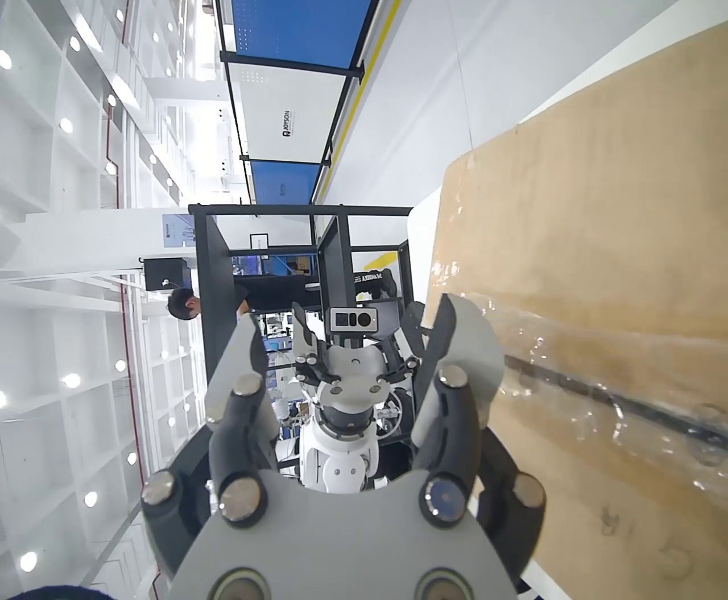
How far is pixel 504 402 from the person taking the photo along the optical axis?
147 mm

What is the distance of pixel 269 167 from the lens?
3.072 metres

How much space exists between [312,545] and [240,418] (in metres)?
0.037

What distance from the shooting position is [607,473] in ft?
0.324

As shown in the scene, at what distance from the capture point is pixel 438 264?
0.200 metres

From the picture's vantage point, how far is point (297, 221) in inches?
150.33

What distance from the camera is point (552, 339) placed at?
115mm

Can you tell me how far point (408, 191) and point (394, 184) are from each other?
7.46 inches

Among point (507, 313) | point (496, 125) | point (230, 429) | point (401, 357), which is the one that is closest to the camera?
point (230, 429)

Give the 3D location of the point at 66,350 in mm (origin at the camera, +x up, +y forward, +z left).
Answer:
(-580, 3178, 3545)

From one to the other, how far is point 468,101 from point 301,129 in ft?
6.393

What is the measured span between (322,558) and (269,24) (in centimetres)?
253.2

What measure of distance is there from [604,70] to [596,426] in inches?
11.87

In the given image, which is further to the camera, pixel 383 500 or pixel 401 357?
pixel 401 357

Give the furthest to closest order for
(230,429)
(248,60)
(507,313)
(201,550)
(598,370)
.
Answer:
1. (248,60)
2. (507,313)
3. (598,370)
4. (230,429)
5. (201,550)

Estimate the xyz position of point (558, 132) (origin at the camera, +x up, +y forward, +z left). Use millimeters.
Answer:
(73, 111, -86)

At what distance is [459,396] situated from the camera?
0.255 feet

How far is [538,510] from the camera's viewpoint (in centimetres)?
6.8

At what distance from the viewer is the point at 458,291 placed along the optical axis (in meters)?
0.176

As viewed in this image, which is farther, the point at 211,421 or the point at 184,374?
the point at 184,374

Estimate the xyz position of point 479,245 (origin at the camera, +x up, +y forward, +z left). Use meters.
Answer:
(0.032, 0.158, -0.071)

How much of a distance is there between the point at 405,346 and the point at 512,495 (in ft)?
0.621

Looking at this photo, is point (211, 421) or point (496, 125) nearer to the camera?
point (211, 421)
